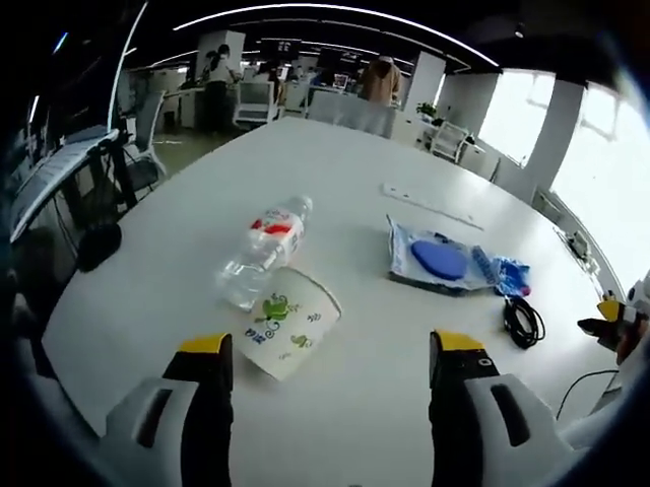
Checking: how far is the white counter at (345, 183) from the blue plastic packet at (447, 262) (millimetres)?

263mm

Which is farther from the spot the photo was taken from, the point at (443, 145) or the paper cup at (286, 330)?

the point at (443, 145)

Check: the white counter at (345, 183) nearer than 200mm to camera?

no

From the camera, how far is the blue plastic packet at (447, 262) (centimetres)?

30.3cm

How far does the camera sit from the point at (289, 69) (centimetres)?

264.8cm

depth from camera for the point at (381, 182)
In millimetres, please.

495mm

